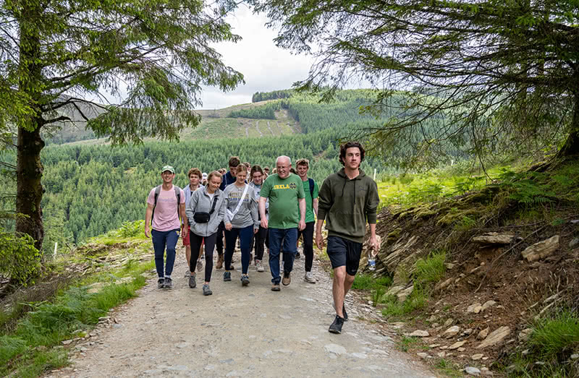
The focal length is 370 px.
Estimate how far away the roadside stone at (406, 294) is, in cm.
563.7
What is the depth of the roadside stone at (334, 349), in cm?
383.6
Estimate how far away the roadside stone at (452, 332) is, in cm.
422.7
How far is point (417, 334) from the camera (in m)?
4.45
